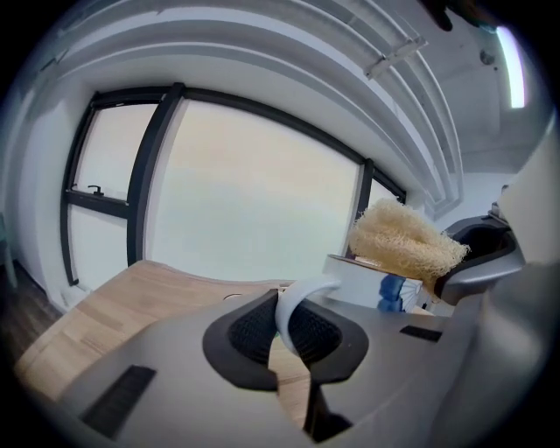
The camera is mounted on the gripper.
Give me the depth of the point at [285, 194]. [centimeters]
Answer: 91.4cm.
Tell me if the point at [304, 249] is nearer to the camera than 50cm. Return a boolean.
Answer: False
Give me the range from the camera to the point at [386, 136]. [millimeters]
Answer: 734mm.
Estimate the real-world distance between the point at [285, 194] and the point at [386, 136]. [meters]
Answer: 0.921m.
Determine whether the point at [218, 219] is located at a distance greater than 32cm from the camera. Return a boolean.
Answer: True
